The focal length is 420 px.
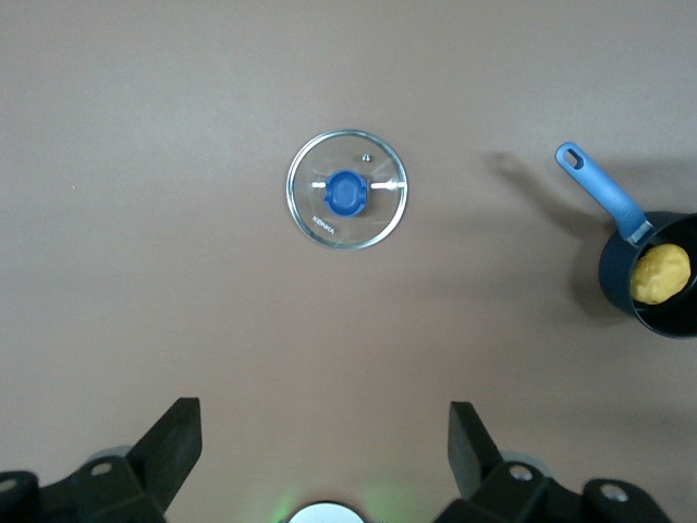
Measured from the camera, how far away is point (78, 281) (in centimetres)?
65.0

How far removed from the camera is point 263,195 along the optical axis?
618mm

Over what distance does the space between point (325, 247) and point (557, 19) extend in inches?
17.52

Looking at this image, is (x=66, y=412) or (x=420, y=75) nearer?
(x=420, y=75)

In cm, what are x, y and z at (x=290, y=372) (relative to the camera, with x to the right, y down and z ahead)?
(-9.9, 16.9, 67.5)

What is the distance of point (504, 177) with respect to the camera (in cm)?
60.7

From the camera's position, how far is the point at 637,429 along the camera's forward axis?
684 mm

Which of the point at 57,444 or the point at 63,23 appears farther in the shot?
the point at 57,444

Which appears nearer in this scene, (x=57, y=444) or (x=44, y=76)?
(x=44, y=76)

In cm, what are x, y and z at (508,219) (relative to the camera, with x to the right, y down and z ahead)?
(23.0, -6.9, 62.0)

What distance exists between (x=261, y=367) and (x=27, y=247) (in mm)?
402

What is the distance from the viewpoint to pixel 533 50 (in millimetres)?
572

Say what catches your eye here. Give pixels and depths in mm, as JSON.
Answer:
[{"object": "pot", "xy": [612, 267], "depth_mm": 592}, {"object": "lid", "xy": [376, 218], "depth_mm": 622}, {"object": "potato", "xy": [661, 274], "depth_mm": 578}]

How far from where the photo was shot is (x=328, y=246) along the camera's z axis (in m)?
0.63

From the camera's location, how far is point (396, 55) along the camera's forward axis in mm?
576

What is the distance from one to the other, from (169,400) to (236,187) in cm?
36.7

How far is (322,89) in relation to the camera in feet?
1.92

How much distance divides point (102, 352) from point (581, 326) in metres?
0.76
